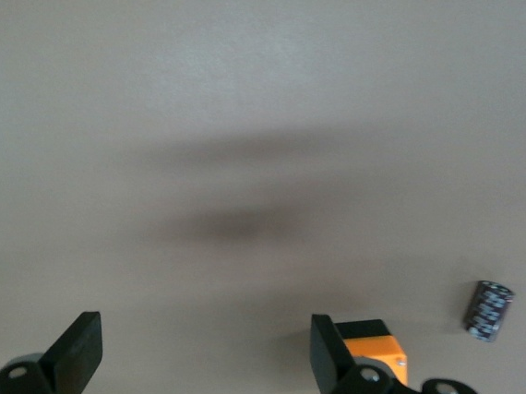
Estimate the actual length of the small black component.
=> 66 mm.
